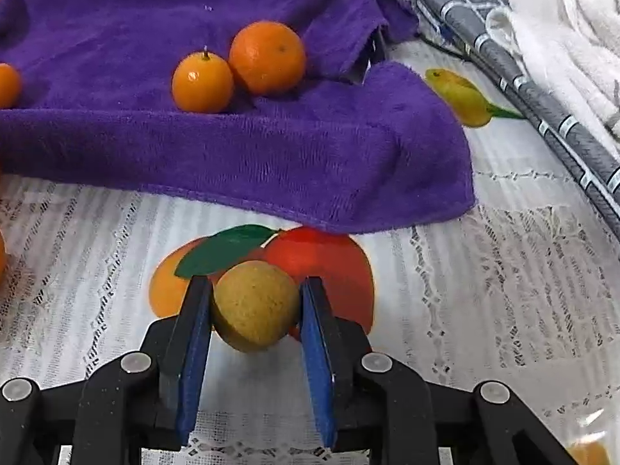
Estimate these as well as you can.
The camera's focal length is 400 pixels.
- What's the distance from my viewpoint to the small yellowish-green fruit at (x=254, y=313) (centimetres)? A rough figure will do.
- 10 centimetres
- Check whether the width of the small yellowish-green fruit at (x=254, y=313) is under 1 centimetre. Reply YES or NO.
- NO
